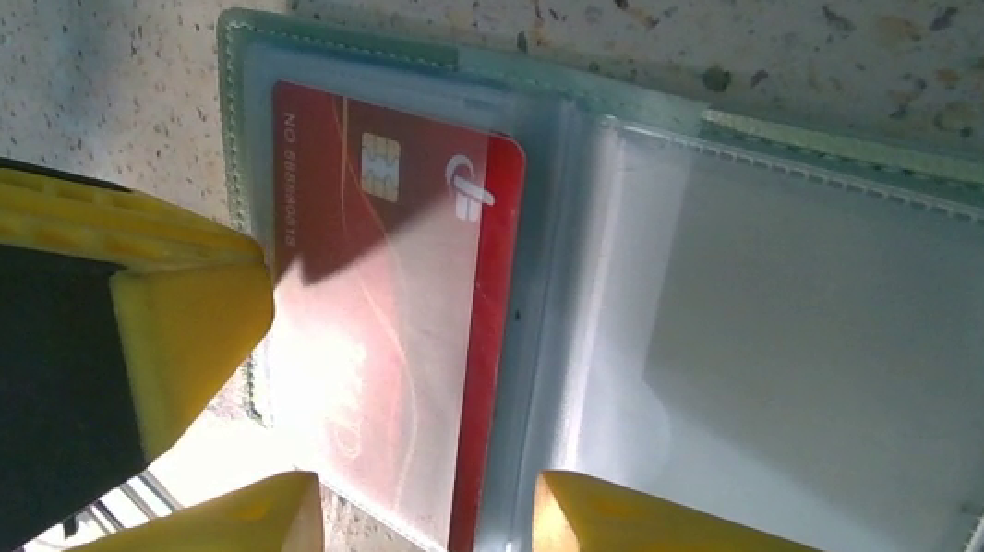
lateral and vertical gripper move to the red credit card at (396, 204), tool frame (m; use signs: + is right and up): (-0.005, 0.022)
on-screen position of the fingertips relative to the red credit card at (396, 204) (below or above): below
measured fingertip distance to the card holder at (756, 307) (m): 0.051
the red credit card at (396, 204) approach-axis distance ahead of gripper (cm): 4.9
